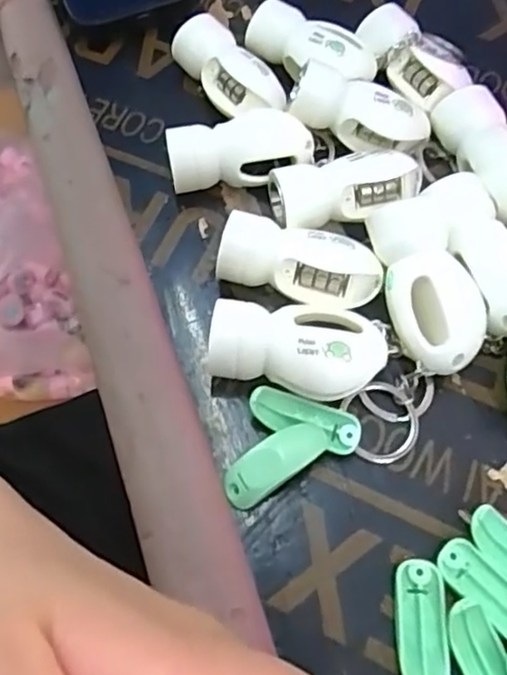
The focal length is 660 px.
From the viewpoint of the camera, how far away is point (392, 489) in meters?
0.259

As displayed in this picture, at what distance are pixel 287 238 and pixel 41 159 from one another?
4.96 inches

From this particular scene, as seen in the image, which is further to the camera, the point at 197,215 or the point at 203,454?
the point at 197,215

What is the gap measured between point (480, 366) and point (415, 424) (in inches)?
1.50

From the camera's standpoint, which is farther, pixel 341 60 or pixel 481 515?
pixel 341 60

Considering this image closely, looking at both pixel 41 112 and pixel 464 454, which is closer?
pixel 464 454

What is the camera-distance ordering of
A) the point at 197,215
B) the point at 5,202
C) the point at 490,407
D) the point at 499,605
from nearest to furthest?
the point at 499,605, the point at 490,407, the point at 197,215, the point at 5,202

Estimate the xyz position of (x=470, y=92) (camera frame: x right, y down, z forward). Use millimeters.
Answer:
(99, -112, 292)

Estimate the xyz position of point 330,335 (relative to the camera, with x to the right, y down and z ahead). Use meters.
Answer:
(0.028, -0.002, 0.247)

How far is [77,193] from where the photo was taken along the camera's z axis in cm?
29.0

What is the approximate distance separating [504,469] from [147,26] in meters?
0.272

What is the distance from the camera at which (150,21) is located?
1.090 ft

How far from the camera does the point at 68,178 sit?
0.291m

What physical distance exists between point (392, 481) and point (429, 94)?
176 mm

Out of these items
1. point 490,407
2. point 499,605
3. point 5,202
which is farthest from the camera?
point 5,202

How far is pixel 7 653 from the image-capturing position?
13.9 centimetres

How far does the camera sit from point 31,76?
12.50 inches

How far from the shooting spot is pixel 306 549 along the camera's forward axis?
0.252 metres

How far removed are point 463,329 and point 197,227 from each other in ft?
0.396

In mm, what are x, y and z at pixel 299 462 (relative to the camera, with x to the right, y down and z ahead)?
(16, 43, 248)

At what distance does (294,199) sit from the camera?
27.9 centimetres

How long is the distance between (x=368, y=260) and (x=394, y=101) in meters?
0.080

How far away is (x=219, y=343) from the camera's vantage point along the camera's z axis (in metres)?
0.251
